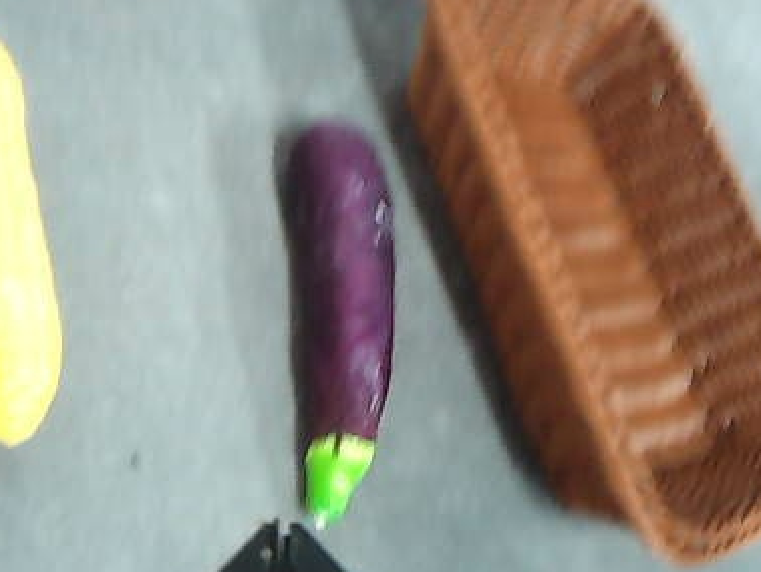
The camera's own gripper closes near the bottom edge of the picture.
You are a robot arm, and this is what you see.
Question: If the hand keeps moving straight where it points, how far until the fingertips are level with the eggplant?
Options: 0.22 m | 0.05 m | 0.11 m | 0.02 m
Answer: 0.22 m

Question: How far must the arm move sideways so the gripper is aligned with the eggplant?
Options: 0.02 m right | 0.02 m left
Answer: 0.02 m right

